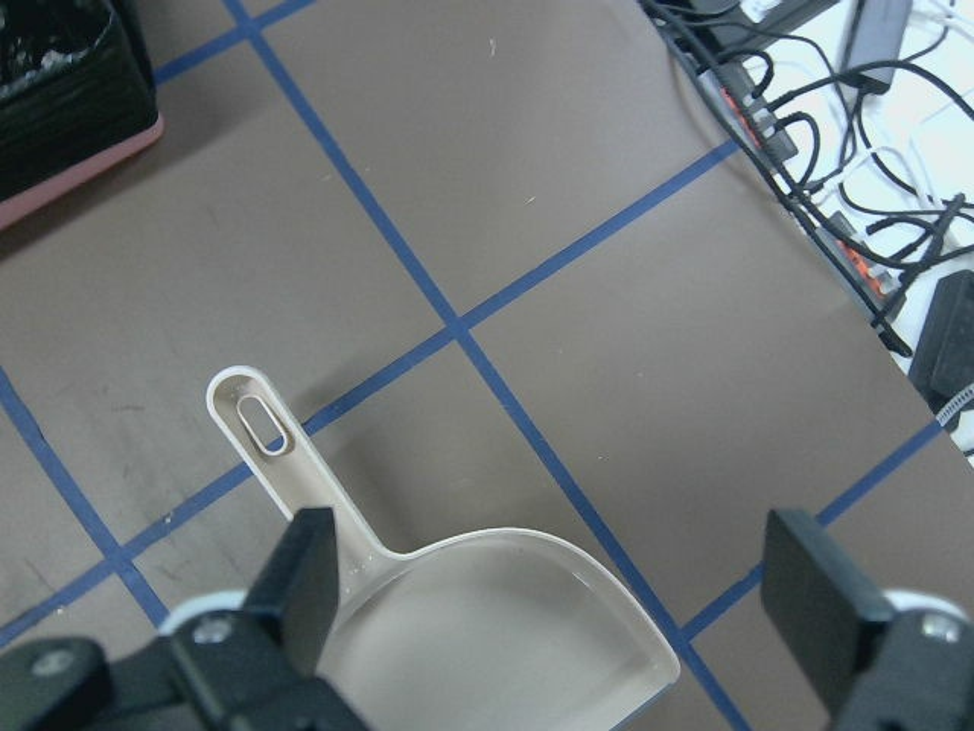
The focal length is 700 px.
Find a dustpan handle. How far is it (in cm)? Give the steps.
Position in the image: (285, 463)
Edges: (221, 372), (369, 576)
Size in pixels = √((369 − 221)² + (576 − 372)²) = 252 px
Physical size ≈ 14.5 cm
Depth = focal length × physical size / size in pixels = 700 × 14.5 / 252 = 40.3 cm
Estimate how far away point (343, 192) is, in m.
0.460
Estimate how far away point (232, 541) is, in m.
0.409
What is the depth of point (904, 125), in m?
0.745
